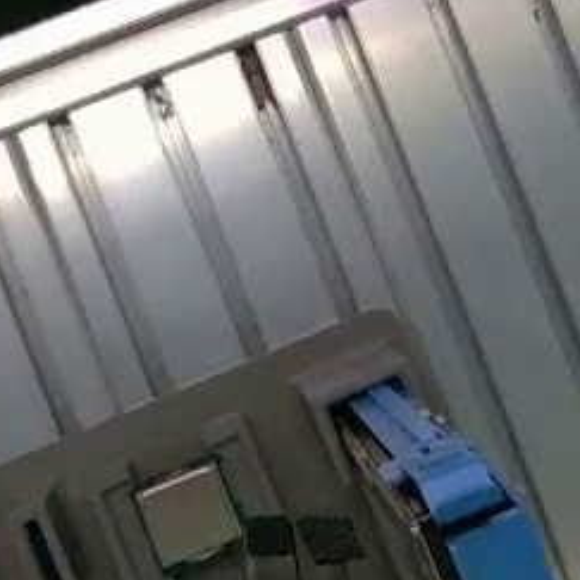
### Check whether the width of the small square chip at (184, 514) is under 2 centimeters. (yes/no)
no

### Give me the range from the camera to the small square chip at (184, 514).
around 0.353 meters

